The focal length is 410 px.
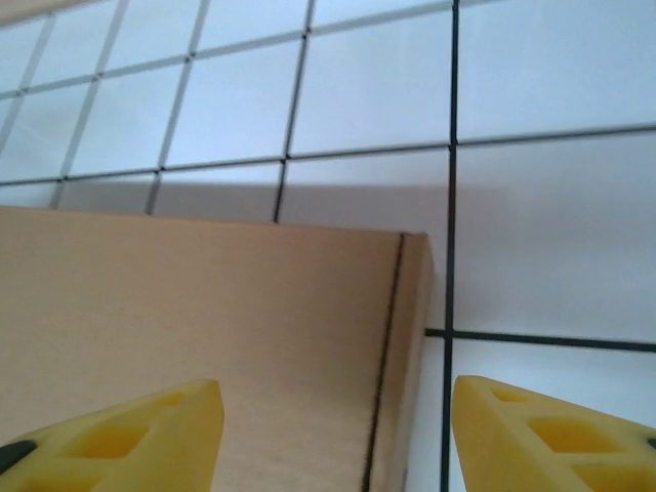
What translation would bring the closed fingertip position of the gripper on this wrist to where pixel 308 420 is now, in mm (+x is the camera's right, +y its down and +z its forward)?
(-9, 27, 52)

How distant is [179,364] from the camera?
0.171 metres

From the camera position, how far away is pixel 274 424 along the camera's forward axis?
0.490 ft

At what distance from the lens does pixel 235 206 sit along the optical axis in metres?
0.252

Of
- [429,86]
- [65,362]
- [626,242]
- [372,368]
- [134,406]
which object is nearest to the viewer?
[134,406]

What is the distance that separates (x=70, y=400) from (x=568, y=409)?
201 mm

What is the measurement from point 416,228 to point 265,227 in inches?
3.07

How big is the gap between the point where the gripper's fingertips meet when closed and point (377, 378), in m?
0.052

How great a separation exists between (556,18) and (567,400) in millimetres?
197

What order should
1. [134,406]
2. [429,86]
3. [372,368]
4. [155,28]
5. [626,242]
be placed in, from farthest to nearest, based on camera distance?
[155,28]
[429,86]
[626,242]
[372,368]
[134,406]

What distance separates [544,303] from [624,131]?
3.59 inches

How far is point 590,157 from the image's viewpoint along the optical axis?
0.620 ft

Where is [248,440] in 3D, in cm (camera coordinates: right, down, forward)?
(-3.0, 7.1, 15.1)

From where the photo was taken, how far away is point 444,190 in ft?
0.684

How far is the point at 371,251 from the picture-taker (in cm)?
15.8

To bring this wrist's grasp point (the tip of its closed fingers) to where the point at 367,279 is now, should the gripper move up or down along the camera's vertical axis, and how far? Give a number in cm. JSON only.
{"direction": "up", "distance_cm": 2.3}

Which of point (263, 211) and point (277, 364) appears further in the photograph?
point (263, 211)

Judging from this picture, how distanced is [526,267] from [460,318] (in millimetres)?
38

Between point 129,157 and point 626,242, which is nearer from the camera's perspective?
point 626,242

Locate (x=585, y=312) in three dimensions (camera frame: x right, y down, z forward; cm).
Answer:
(10.9, 2.6, 17.0)

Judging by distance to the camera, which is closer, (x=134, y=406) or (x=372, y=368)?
(x=134, y=406)

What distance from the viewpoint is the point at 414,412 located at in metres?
0.178

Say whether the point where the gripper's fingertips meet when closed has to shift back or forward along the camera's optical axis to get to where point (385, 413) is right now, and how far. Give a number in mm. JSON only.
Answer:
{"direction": "forward", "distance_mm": 44}

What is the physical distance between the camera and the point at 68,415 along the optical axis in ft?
0.597

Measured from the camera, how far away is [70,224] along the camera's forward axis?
222mm

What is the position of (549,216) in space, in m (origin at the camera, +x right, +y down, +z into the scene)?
(0.103, -0.016, 0.187)

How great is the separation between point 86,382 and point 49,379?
2.4 centimetres
